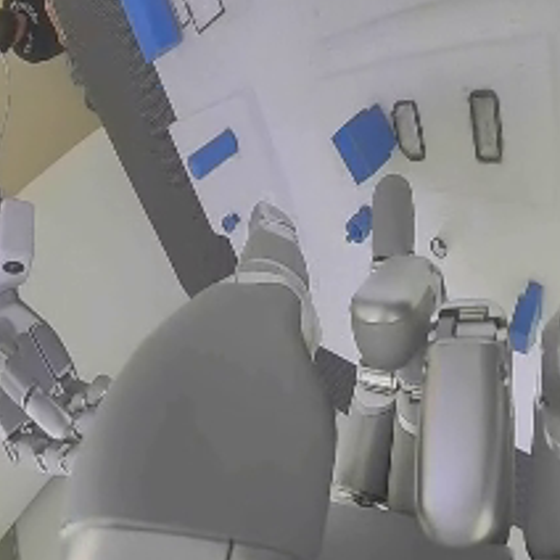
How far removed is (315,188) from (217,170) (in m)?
0.112

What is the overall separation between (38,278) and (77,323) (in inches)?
8.72

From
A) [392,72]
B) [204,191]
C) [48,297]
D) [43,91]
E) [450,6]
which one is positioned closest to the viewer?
[450,6]

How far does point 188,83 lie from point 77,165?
129.0 centimetres

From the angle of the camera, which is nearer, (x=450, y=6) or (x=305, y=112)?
(x=450, y=6)

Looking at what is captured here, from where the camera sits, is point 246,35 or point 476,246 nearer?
point 476,246

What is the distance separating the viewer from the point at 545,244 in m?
0.124

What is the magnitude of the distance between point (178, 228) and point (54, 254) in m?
1.034

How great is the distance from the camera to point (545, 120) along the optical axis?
3.84 inches

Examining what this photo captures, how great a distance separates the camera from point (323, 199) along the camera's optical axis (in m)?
0.230

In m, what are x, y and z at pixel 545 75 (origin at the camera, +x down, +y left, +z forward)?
(-0.057, -0.086, 0.091)

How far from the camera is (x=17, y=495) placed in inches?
49.32

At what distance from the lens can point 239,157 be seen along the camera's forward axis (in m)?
0.268

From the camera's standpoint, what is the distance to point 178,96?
12.30 inches

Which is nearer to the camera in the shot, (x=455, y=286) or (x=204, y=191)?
(x=455, y=286)

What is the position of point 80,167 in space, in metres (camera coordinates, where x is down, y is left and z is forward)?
(-0.365, 0.811, 1.318)

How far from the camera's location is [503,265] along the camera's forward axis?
14.7 centimetres

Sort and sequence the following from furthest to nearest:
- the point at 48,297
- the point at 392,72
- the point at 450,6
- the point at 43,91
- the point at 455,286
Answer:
the point at 43,91 → the point at 48,297 → the point at 455,286 → the point at 392,72 → the point at 450,6

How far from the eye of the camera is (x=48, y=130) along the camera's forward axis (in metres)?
1.860

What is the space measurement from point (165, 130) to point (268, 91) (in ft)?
0.743

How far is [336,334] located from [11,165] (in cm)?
218.7

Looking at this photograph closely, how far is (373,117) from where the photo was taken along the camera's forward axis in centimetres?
14.9

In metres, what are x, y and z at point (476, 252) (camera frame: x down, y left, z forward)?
(-0.012, -0.095, 0.156)
